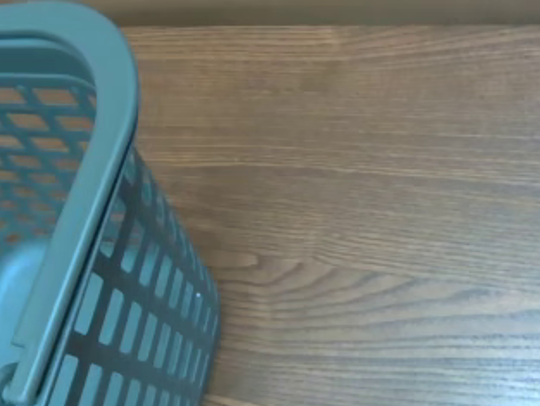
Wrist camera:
Operator: Straight-line distance, the spot at pixel (x=247, y=106) to the spot at pixel (x=337, y=310)? Answer in cm. No need to be exact.
Robot: 23 cm
Operator: How far apart, point to point, are the spot at pixel (x=168, y=154) and the spot at pixel (x=389, y=211)? Answer in cm. No need to be exact.
Robot: 23 cm
Operator: Does the camera see the spot at pixel (x=233, y=190) from a shorter distance than the spot at pixel (x=337, y=310)? Answer yes or no.
Robot: no
Operator: Give me the depth of the spot at pixel (x=389, y=211). Answer in cm. No need to be exact.
Robot: 48 cm
Operator: Which is nearer to the camera, would you say: the spot at pixel (x=466, y=163) or the spot at pixel (x=247, y=106)?
Robot: the spot at pixel (x=466, y=163)
Operator: depth from camera for the spot at pixel (x=490, y=104)
Answer in cm. No need to be exact.
Robot: 50 cm
Operator: Any idea how far the spot at pixel (x=233, y=190) is from the spot at pixel (x=466, y=163)? Answer in cm. No need to be exact.
Robot: 21 cm
